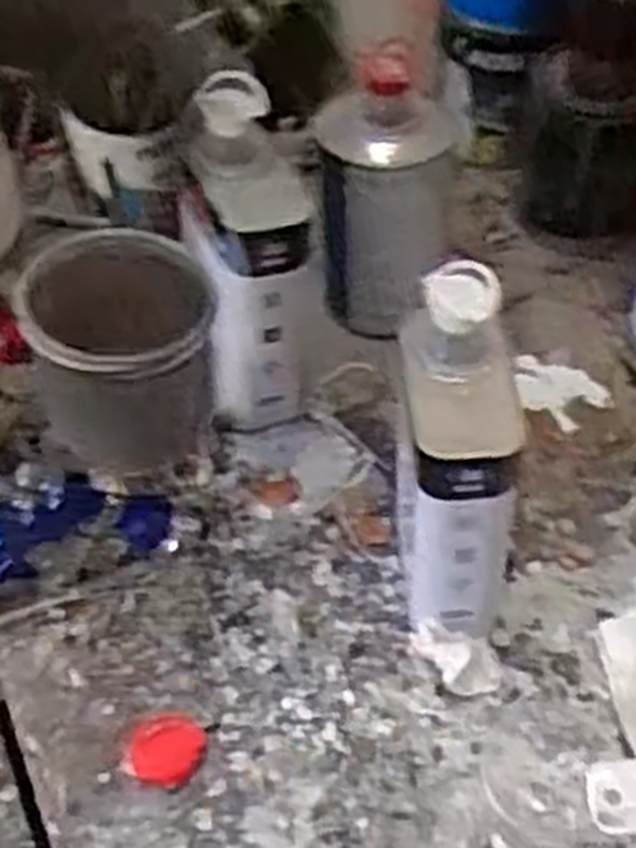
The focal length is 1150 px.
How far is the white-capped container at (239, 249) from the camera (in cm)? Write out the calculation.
Edges: (245, 72), (245, 430)
Physical size ≈ 24.5 cm
Apparent size = 430 - 72 = 358 px
Distance = focal length * physical size / apparent size = 1150 * 24.5 / 358 = 78.7 cm
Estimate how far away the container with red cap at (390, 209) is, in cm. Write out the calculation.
Edges: (371, 50), (396, 335)
Physical size ≈ 21.1 cm
Apparent size = sqrt((396 - 371)^2 + (335 - 50)^2) = 286 px
Distance = focal length * physical size / apparent size = 1150 * 21.1 / 286 = 84.8 cm
